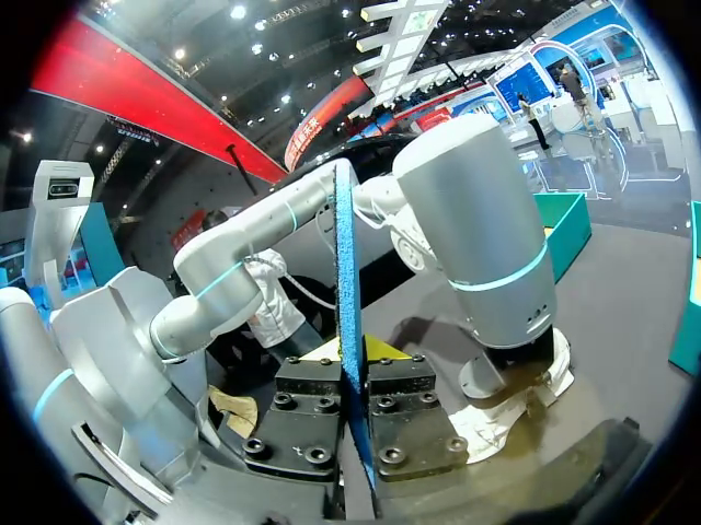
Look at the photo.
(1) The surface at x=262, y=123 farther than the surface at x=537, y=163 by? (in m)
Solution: 1.8
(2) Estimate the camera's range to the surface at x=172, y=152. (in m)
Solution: 4.3
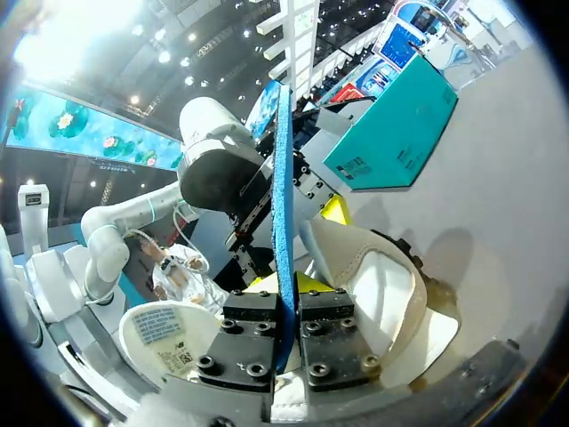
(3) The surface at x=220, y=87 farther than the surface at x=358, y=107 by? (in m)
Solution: 2.6
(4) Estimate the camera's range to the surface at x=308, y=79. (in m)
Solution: 6.3
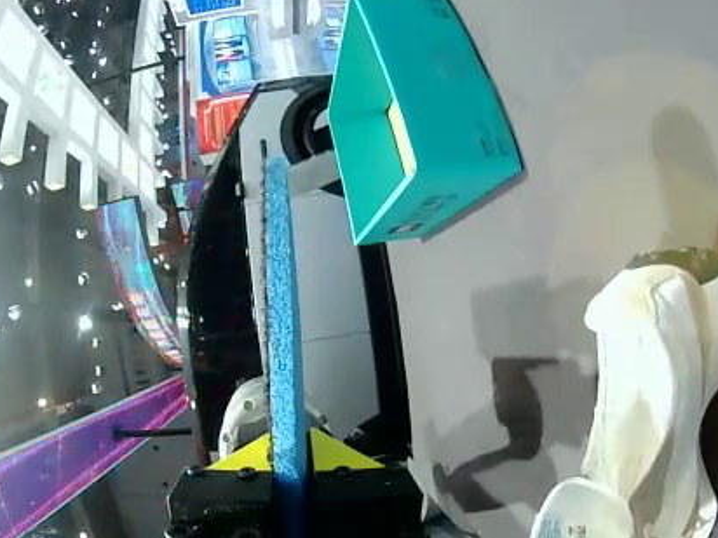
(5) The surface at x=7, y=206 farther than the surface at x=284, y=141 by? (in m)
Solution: 1.0
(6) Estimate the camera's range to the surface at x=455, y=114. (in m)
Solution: 0.4
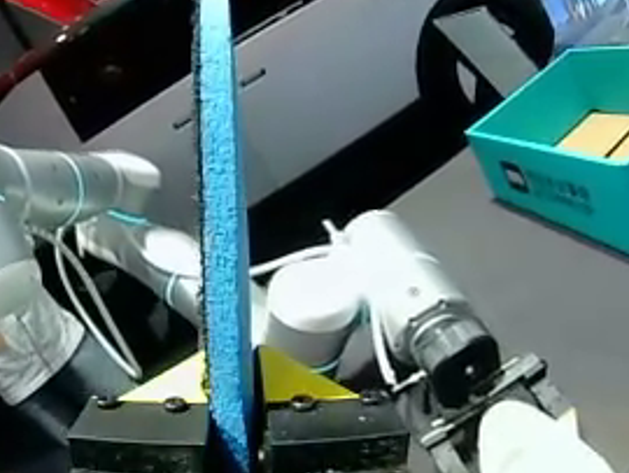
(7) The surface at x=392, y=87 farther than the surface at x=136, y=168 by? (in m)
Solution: 2.0
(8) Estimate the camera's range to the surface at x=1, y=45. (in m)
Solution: 4.9
